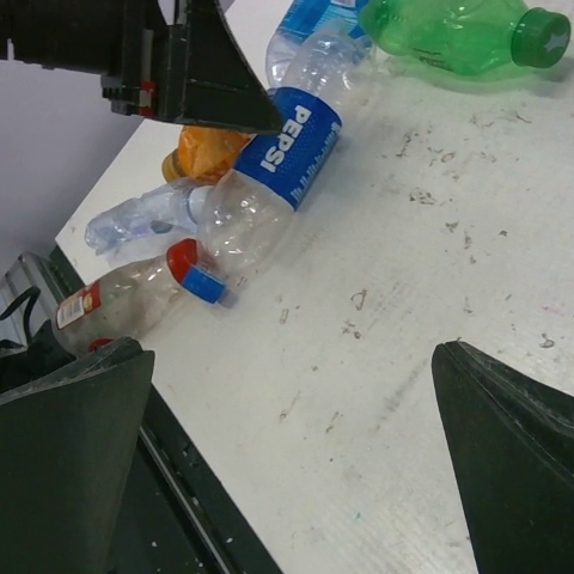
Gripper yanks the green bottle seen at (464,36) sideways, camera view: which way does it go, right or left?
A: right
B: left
B
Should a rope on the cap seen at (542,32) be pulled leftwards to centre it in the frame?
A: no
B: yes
B
